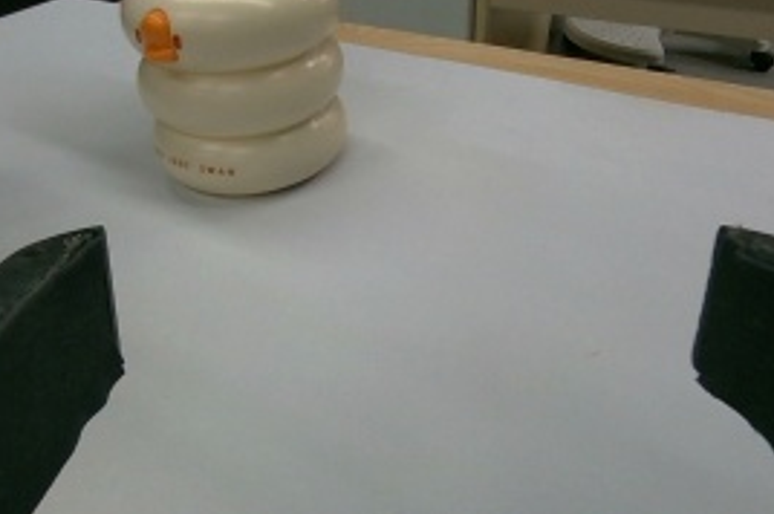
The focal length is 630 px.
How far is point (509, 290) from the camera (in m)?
0.249
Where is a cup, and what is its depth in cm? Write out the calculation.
Position in the image: (235, 70)
Edge pixels: (141, 100), (340, 50)
Apparent span = √((340 − 141)² + (100 − 50)²) = 205 px
True span ≈ 9.7 cm
Distance from the camera = focal length × true span ÷ apparent span = 630 × 9.7 ÷ 205 = 29.8 cm
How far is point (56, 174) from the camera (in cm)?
34.5
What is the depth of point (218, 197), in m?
0.316
